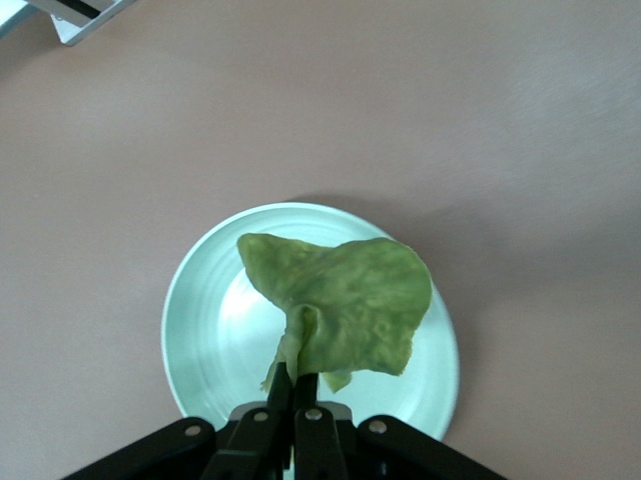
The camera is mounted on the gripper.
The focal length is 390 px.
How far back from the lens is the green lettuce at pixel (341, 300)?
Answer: 15.7 centimetres or so.
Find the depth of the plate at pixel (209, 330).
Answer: Around 27.6 centimetres.
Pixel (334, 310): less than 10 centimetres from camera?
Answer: No
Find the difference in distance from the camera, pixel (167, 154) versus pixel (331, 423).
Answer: Approximately 17.5 centimetres.
